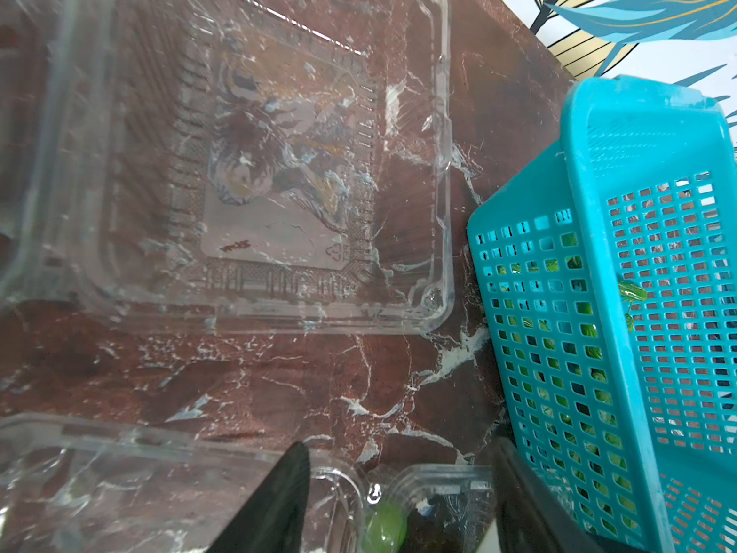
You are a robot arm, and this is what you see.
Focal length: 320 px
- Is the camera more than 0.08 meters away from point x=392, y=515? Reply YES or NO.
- YES
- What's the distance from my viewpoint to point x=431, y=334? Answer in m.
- Approximately 0.209 meters.
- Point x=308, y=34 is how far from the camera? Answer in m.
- I'd say 0.189 meters.
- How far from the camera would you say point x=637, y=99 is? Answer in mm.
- Maybe 154 millimeters.
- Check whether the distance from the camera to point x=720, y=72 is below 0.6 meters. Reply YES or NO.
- YES
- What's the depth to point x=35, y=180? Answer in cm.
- It's roughly 13.3 centimeters from the lens.
